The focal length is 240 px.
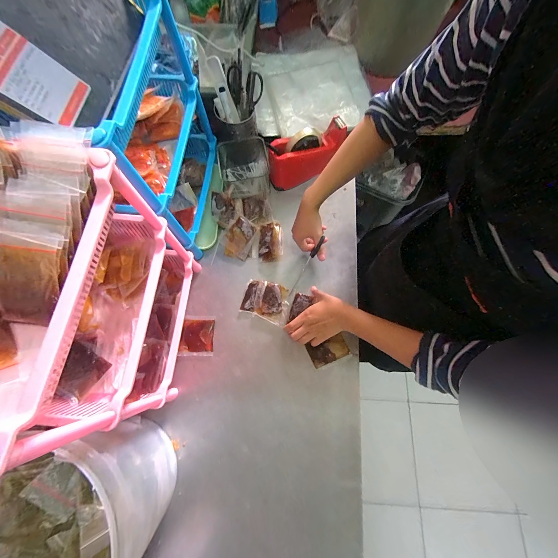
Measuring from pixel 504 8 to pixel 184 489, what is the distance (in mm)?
753

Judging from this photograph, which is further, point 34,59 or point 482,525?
point 482,525

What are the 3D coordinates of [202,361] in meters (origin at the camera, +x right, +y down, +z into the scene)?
(-0.163, 0.176, 0.521)

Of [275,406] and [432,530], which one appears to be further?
[432,530]

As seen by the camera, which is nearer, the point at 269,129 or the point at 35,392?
the point at 35,392

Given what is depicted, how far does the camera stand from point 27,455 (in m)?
0.20

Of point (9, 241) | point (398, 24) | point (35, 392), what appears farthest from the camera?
point (398, 24)

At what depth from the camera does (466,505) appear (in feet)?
3.44

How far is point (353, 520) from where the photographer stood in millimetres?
417

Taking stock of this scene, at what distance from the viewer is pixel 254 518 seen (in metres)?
0.45

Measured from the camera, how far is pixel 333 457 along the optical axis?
1.519ft

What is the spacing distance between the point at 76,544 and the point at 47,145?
18.66 inches

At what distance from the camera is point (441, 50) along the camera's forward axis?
27.2 centimetres

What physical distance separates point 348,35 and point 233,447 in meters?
1.12

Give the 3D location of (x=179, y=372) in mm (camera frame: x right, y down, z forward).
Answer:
(-207, 195, 508)

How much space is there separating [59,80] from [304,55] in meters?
0.69

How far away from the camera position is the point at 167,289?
1.711 feet

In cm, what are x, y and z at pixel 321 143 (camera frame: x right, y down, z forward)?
(10.3, -33.0, 59.6)

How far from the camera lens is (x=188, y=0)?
64.6cm

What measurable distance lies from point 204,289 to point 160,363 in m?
0.18

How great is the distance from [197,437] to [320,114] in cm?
80.1

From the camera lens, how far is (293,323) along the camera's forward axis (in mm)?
498

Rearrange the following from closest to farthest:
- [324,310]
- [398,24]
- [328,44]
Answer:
[324,310] → [398,24] → [328,44]
